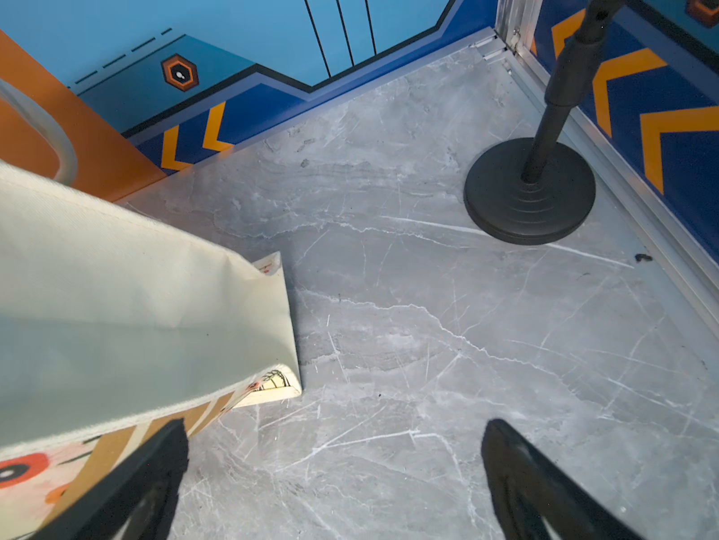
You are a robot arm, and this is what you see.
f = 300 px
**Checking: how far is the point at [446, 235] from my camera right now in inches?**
The point at [446, 235] sits about 13.0 inches away.

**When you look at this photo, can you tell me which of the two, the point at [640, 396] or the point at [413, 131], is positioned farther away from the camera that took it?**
The point at [413, 131] lies farther out.

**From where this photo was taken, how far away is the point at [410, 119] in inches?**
Its depth is about 15.8 inches.

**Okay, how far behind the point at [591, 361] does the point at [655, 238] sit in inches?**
Close to 1.8 inches.

